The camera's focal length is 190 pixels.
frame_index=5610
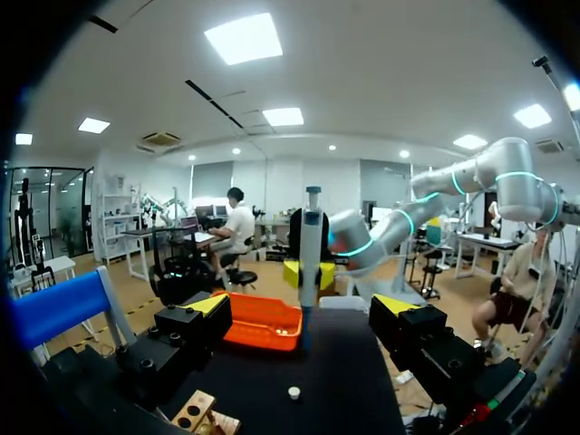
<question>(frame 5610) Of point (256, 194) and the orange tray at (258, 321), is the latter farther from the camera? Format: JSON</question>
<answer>{"answer": false}</answer>
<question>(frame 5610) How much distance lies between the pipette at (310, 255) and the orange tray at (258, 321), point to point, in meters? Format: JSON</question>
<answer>{"answer_m": 0.46}</answer>
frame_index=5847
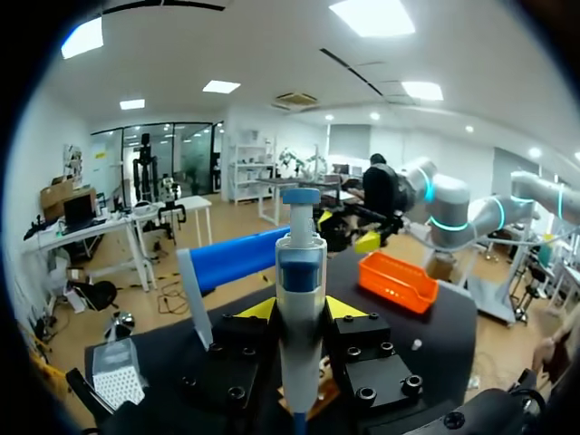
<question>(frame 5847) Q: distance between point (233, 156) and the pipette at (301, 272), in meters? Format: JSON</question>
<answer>{"answer_m": 4.92}</answer>
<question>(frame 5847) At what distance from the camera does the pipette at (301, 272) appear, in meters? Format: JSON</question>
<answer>{"answer_m": 0.09}</answer>
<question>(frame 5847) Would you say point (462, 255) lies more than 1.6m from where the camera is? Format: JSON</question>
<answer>{"answer": true}</answer>
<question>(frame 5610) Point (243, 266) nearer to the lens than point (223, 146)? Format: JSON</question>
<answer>{"answer": true}</answer>
